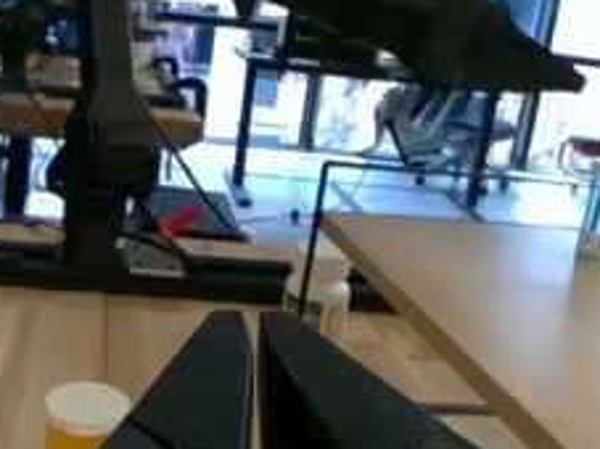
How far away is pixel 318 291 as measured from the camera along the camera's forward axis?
65.2cm

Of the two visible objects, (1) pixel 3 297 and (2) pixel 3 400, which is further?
(1) pixel 3 297

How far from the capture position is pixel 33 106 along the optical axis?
1.648 meters

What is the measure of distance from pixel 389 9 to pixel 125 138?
0.291 metres

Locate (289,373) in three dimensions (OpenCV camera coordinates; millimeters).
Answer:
(-1, 15, 86)

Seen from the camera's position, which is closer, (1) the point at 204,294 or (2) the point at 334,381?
(2) the point at 334,381

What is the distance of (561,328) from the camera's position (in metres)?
0.422

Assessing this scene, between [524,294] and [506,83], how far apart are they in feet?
0.429

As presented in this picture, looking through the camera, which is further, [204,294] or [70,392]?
[204,294]

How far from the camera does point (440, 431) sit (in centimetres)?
7.5

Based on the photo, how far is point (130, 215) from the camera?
81.1 centimetres

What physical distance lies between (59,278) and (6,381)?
0.610ft

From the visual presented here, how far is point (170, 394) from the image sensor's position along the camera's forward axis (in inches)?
3.12

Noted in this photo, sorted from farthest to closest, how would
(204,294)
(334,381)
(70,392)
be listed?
(204,294)
(70,392)
(334,381)

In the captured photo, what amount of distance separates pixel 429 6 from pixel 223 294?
14.00 inches

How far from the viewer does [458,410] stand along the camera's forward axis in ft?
2.113

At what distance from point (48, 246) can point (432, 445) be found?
0.772 m

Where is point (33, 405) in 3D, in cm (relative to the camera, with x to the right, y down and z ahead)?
(-17.5, 11.9, 54.7)

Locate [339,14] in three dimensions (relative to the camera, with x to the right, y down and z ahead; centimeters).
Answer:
(2.3, -12.9, 53.2)

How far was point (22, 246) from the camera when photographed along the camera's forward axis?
0.791 metres

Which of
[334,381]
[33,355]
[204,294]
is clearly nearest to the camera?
[334,381]

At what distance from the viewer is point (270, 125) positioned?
14.830 feet

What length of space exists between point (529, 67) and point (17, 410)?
0.378 m
